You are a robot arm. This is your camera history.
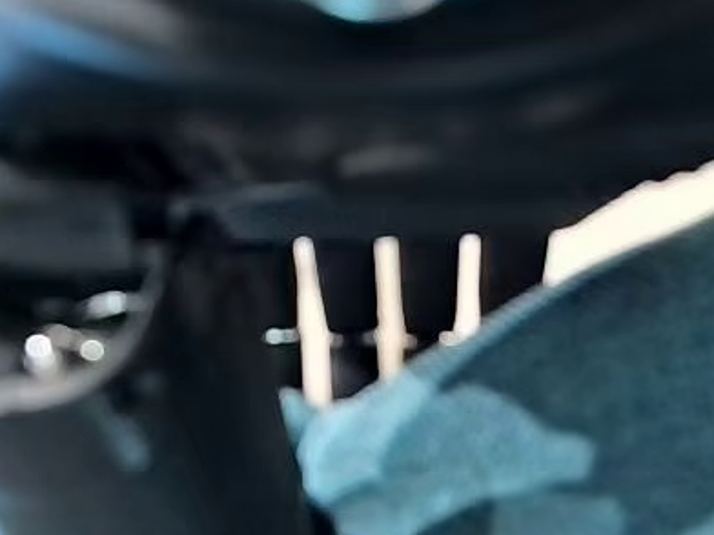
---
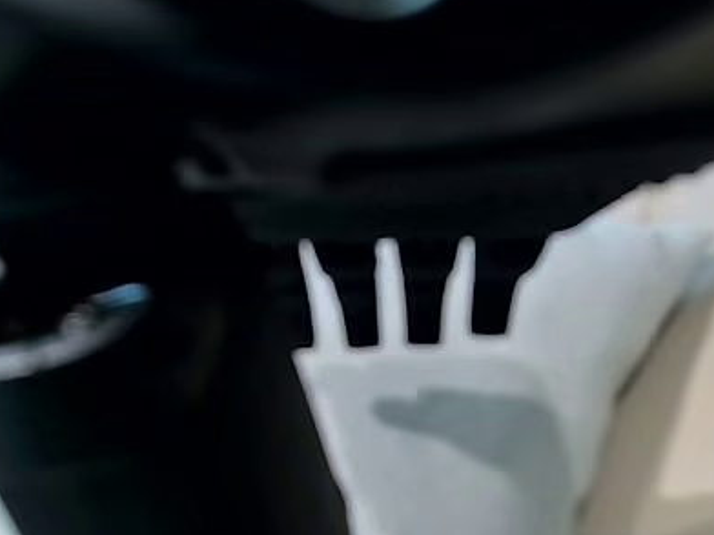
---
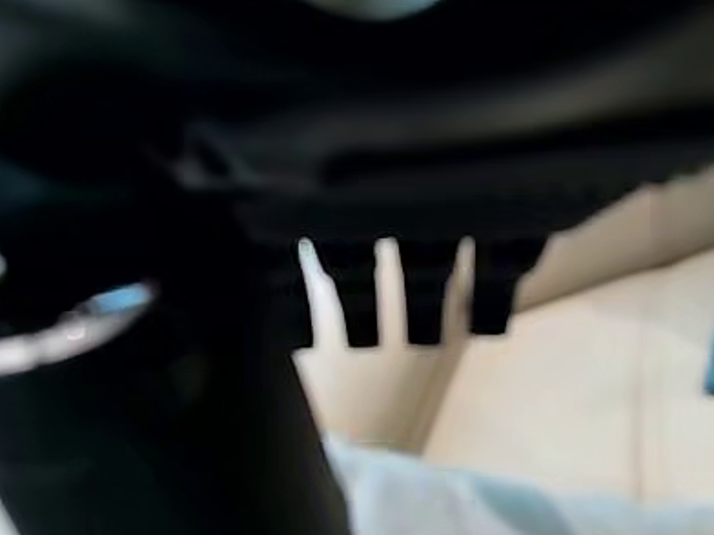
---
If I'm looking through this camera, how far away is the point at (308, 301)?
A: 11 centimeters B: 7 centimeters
A
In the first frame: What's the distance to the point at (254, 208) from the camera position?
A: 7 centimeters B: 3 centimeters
A
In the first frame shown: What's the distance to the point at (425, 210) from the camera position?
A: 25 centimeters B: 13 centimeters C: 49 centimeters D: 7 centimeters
D
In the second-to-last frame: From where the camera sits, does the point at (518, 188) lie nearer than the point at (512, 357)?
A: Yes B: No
A
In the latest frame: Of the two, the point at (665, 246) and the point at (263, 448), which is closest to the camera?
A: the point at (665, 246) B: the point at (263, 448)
B
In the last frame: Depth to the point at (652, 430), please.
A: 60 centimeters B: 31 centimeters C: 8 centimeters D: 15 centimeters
B
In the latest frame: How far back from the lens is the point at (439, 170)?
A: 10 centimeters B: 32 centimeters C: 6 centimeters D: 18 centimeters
C
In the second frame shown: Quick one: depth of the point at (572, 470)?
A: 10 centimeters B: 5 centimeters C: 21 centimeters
C
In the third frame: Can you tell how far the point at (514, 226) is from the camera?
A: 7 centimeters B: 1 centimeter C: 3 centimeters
A
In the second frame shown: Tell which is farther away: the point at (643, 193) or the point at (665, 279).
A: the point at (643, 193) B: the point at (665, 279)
A
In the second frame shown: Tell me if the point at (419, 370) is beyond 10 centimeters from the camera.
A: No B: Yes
B
